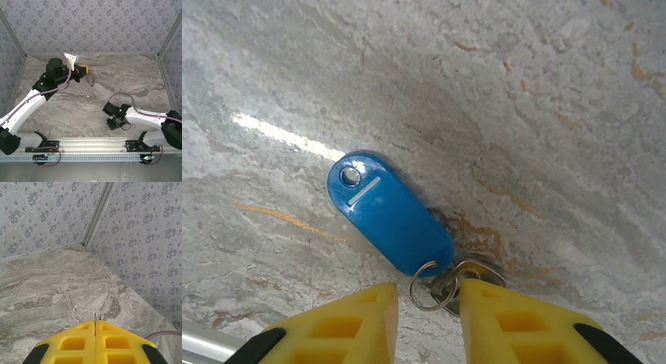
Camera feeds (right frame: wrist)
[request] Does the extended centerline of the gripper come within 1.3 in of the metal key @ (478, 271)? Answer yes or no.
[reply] Yes
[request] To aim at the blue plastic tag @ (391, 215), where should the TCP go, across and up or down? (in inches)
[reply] Left 0.5 in; up 0.9 in
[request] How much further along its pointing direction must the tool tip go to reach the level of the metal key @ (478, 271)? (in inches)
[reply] Around 0.4 in
